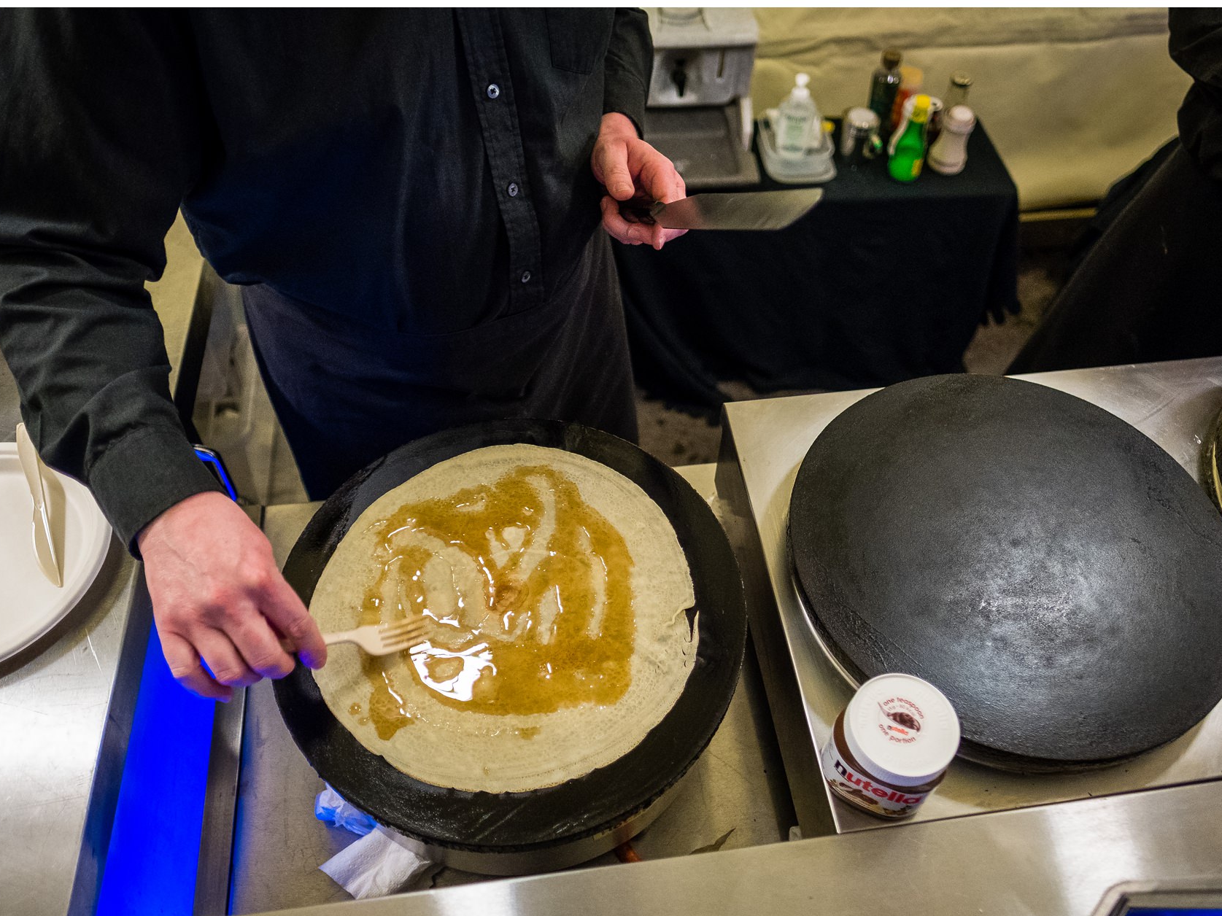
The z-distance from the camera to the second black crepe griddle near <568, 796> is 0.83 meters.
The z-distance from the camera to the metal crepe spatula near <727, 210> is 1.00 meters.
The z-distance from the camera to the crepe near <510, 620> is 0.95 meters.
